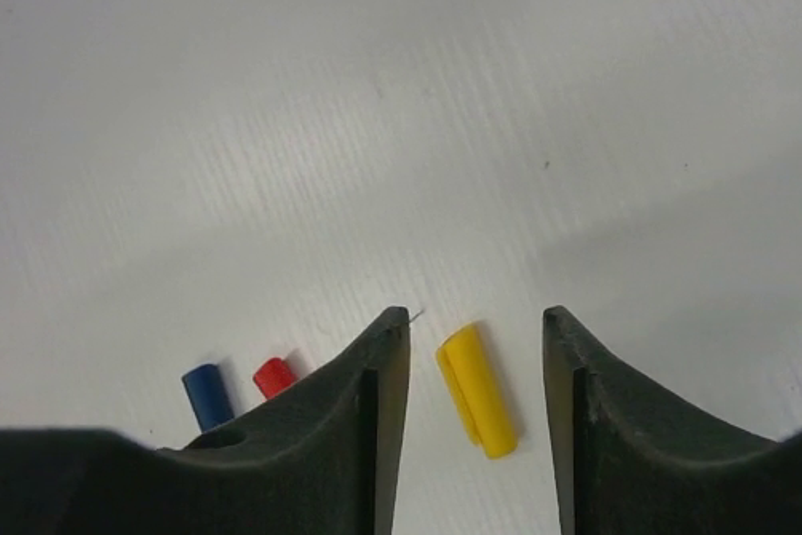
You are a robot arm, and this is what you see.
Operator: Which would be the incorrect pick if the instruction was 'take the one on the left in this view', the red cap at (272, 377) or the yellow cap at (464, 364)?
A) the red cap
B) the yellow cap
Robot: B
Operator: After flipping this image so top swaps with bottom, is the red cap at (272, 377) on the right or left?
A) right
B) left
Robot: B
